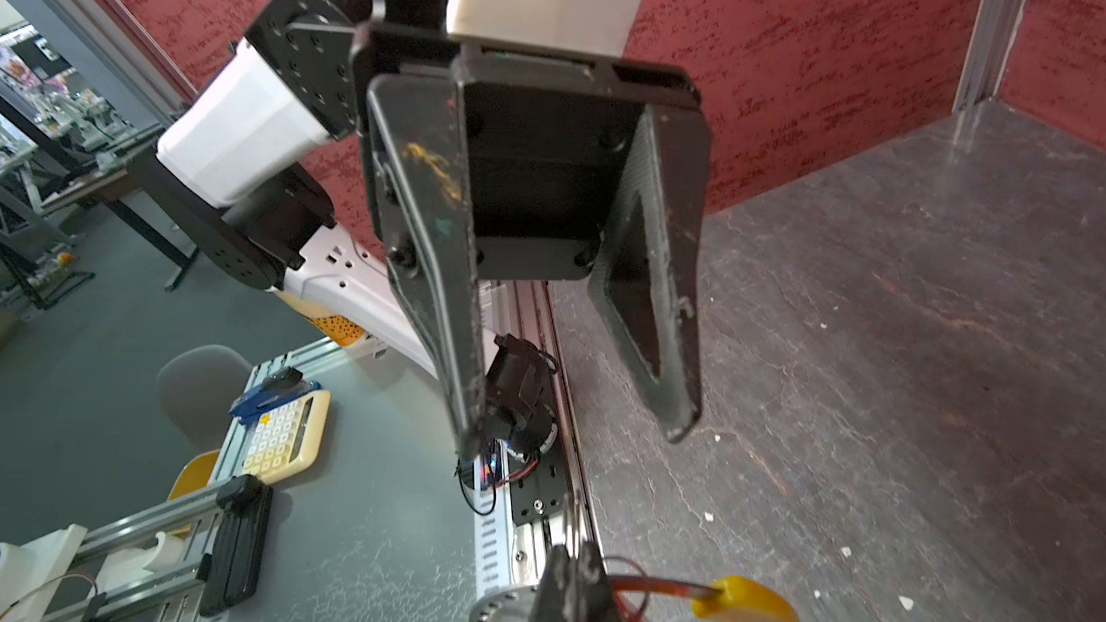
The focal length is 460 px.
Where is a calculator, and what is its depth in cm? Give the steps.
Location: (283, 447)
Endpoints: (273, 482), (294, 400)
Apparent size = √((294 - 273)² + (482 - 400)²) = 85 px
True size ≈ 12.1 cm
Depth = focal length · true size / apparent size = 460 · 12.1 / 85 = 65.5 cm
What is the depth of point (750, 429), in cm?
48.6
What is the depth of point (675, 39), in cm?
59.3
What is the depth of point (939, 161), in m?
0.628
